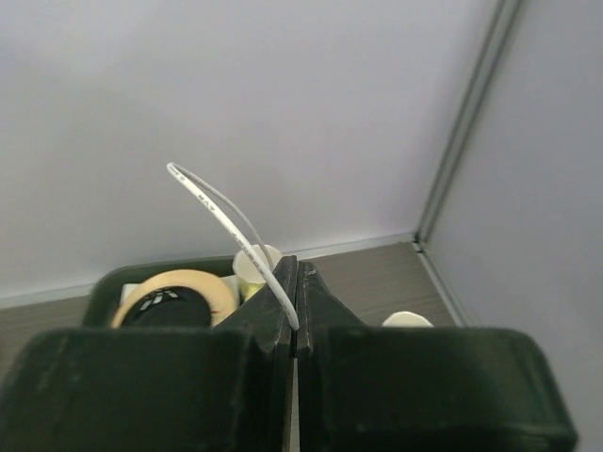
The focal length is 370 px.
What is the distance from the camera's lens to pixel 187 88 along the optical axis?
503mm

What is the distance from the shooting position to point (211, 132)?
557 mm

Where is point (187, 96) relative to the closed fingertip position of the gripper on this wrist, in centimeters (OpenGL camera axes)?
(-15.7, 19.7, -36.1)

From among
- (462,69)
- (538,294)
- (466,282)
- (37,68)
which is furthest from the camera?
(466,282)

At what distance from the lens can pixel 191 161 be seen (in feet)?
1.92

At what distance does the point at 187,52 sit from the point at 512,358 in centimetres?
52.3

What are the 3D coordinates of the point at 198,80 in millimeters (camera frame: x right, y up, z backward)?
(-142, 197, -497)

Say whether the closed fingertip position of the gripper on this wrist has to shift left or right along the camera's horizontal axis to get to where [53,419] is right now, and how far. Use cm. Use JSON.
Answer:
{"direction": "left", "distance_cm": 1.7}

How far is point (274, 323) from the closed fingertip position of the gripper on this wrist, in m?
0.07

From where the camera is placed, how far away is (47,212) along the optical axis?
0.59 meters

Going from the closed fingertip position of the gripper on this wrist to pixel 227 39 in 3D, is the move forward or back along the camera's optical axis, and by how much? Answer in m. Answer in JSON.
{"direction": "forward", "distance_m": 0.320}

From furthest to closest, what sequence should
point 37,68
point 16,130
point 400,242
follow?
1. point 400,242
2. point 16,130
3. point 37,68

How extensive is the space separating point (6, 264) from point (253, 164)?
0.48m

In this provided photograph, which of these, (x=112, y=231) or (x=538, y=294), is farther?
(x=112, y=231)

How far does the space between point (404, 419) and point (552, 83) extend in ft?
1.86

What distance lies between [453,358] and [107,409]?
0.03m

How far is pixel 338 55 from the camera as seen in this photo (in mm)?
515

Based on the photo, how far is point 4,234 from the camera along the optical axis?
60.3 cm

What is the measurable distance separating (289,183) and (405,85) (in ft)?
0.82

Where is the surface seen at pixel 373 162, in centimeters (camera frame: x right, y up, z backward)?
(12.8, 11.5, -67.1)

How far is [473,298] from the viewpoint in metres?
0.69

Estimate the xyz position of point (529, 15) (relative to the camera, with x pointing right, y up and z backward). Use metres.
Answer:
(0.298, 0.277, -0.482)

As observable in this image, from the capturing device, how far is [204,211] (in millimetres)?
665

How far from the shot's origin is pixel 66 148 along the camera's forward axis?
523 mm

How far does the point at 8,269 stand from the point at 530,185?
2.872 ft

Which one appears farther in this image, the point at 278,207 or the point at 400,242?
the point at 400,242

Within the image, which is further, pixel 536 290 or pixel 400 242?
pixel 400 242
